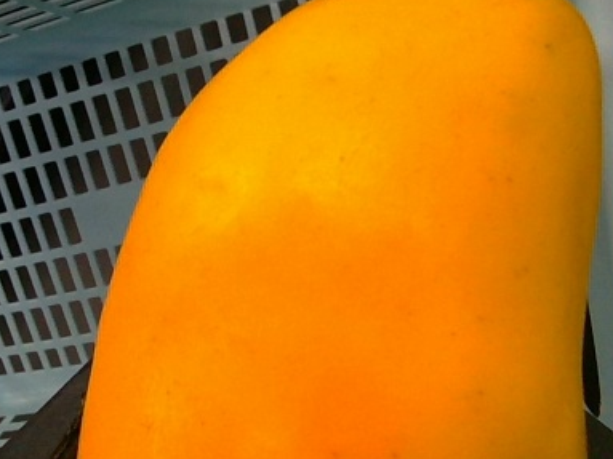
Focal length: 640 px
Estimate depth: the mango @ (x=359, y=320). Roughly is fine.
6 centimetres
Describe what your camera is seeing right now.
A large, smooth yellow-orange object that looks like a mango fills most of the view, with a grey plastic surface full of rectangular slots behind it.
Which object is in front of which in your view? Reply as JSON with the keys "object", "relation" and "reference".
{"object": "smooth yellow-orange object", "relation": "in front of", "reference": "grey slotted plastic basket"}
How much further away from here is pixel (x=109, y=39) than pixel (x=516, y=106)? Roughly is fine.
24 centimetres
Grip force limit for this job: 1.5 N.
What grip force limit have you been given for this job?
My grip force limit for this job is 1.5 N.
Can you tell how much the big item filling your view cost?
No, the photo can't show that.
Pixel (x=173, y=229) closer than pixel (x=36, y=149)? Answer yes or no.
Yes
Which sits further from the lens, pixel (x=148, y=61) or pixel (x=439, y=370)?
Pixel (x=148, y=61)
